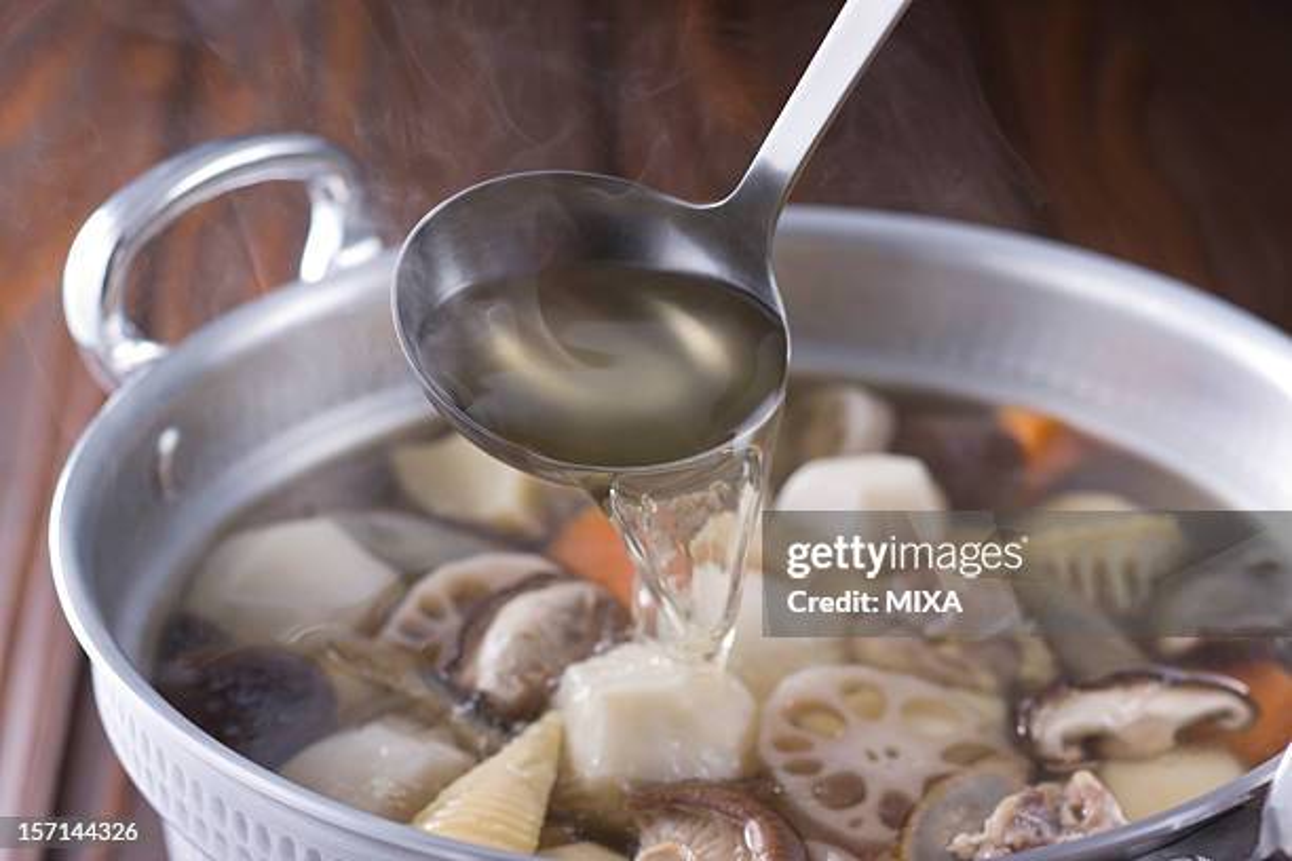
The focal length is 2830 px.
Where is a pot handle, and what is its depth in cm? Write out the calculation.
Pixel: (182, 195)
Edges: (64, 304), (351, 161)
Span in pixels = sqrt((351 - 64)^2 + (304 - 161)^2) = 321 px
Actual span ≈ 7.5 cm
Distance from the camera = focal length * actual span / span in pixels = 2830 * 7.5 / 321 = 66.1 cm
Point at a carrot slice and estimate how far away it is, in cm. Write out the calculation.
Pixel: (596, 553)
Edges: (566, 522), (632, 600)
Span in pixels = sqrt((632 - 566)^2 + (600 - 522)^2) = 102 px
Actual span ≈ 2.4 cm
Distance from the camera = focal length * actual span / span in pixels = 2830 * 2.4 / 102 = 66.6 cm
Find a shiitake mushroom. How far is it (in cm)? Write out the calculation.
Pixel: (252, 699)
Edges: (159, 676), (336, 720)
Span in pixels = sqrt((336 - 159)^2 + (720 - 676)^2) = 182 px
Actual span ≈ 3.9 cm
Distance from the camera = focal length * actual span / span in pixels = 2830 * 3.9 / 182 = 60.6 cm
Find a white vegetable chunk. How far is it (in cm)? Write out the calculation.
Pixel: (290, 583)
Edges: (191, 589), (397, 577)
Span in pixels = sqrt((397 - 191)^2 + (589 - 577)^2) = 206 px
Actual span ≈ 4.7 cm
Distance from the camera = focal length * actual span / span in pixels = 2830 * 4.7 / 206 = 64.6 cm
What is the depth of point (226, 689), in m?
0.608
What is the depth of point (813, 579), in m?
0.638
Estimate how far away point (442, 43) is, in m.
0.706
